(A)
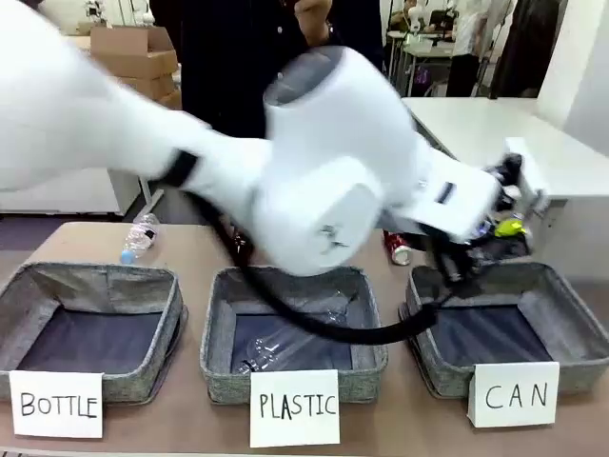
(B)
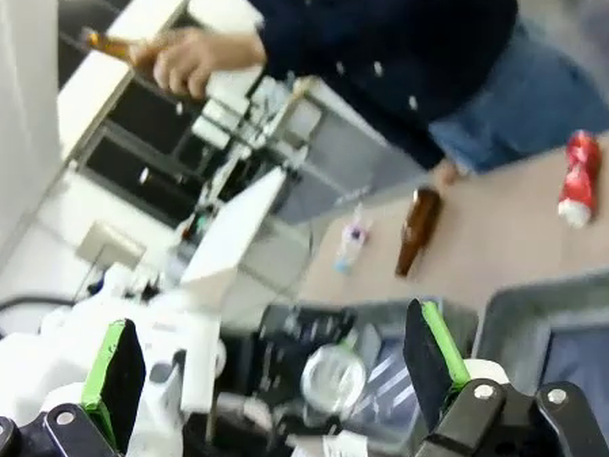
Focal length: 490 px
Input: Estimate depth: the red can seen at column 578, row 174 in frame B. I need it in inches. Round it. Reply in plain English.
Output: The estimated depth of the red can seen at column 578, row 174 in frame B from the camera is 24 in.
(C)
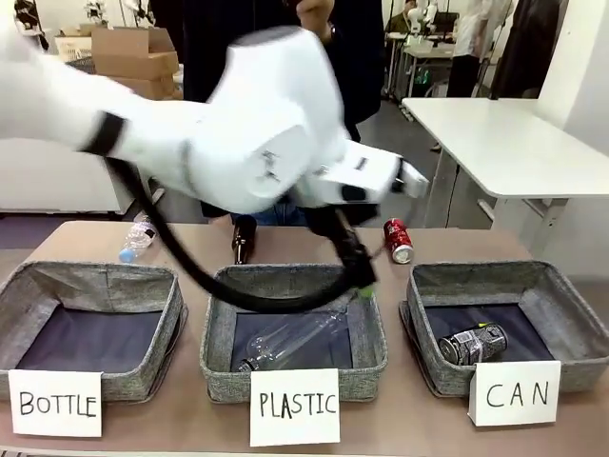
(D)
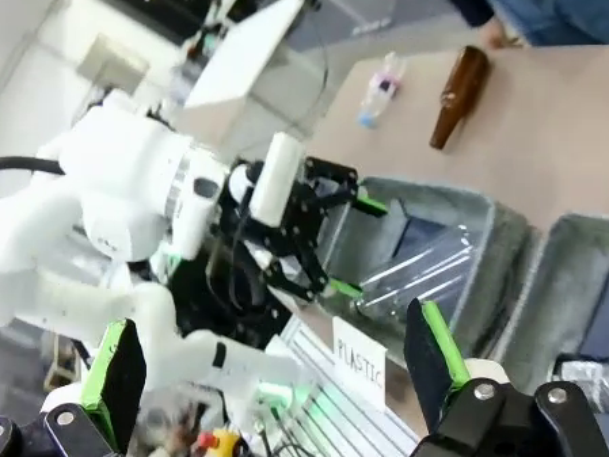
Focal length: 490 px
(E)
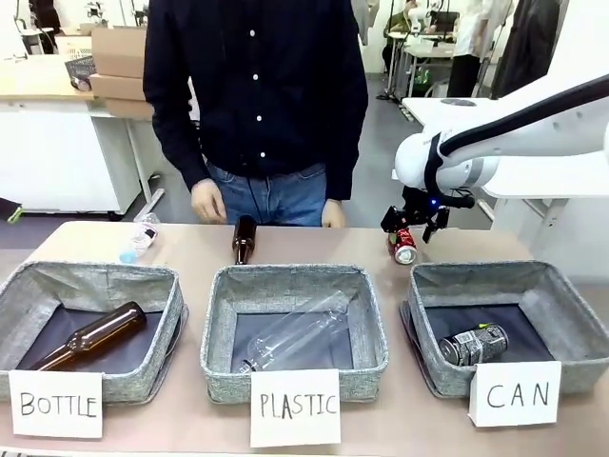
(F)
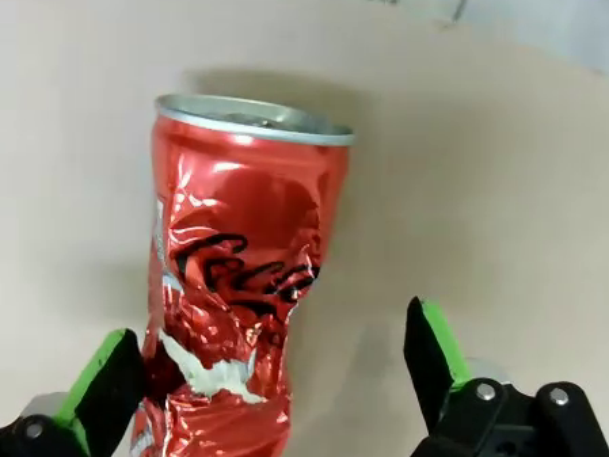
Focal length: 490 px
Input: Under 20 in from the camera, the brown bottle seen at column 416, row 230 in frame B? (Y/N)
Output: N
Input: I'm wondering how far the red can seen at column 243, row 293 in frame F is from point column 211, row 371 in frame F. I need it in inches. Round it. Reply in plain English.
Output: Point column 211, row 371 in frame F and the red can seen at column 243, row 293 in frame F are 1 in apart.
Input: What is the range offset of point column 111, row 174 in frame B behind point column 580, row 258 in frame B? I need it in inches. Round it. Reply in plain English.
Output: Subtracting the depth of point column 580, row 258 in frame B from that of point column 111, row 174 in frame B gives 188 in.
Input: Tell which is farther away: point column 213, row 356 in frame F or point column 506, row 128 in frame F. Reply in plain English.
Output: Of the pair point column 213, row 356 in frame F and point column 506, row 128 in frame F, the one farther out is point column 506, row 128 in frame F.
